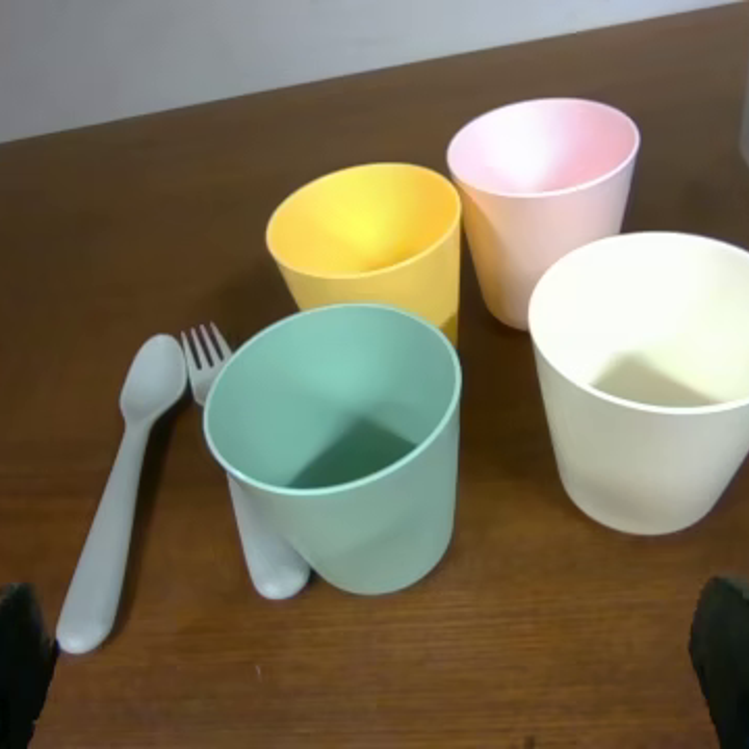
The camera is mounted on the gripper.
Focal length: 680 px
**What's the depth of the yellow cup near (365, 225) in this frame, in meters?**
I'd estimate 0.299 meters.

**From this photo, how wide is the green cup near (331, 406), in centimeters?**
Approximately 7.3 centimeters.

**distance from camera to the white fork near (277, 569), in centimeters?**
It's about 25.2 centimeters away.

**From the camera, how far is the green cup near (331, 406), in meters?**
Its depth is about 0.251 meters.

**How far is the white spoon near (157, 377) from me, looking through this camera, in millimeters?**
Approximately 332 millimeters.

